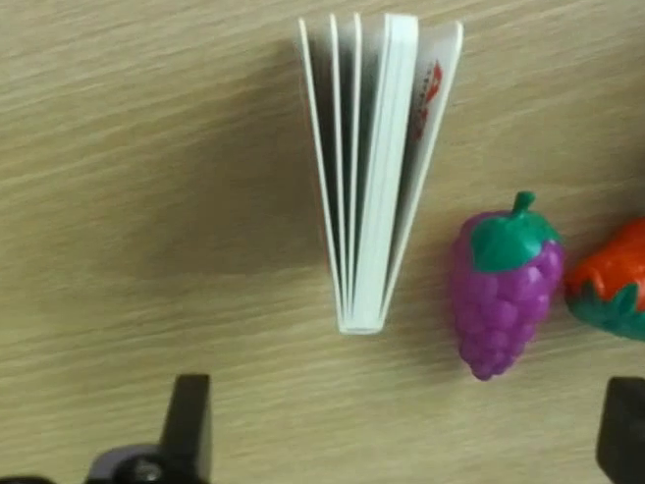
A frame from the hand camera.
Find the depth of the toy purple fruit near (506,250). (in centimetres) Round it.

Looks like 28 cm.

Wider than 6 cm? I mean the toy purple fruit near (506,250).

No

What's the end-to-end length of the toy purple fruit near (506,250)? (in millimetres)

About 66 mm.

